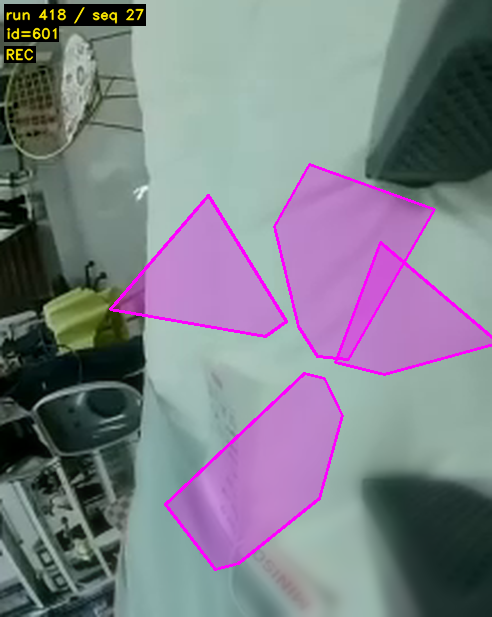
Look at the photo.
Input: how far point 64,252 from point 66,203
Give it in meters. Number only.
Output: 0.57
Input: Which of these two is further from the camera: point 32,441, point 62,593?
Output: point 62,593
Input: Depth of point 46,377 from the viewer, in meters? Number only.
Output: 1.14
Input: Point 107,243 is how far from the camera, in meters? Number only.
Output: 2.77
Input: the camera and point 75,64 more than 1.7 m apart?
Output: No
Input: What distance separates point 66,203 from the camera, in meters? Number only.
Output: 3.42
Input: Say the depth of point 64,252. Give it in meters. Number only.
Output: 3.40
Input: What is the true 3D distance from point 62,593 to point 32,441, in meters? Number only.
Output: 3.26
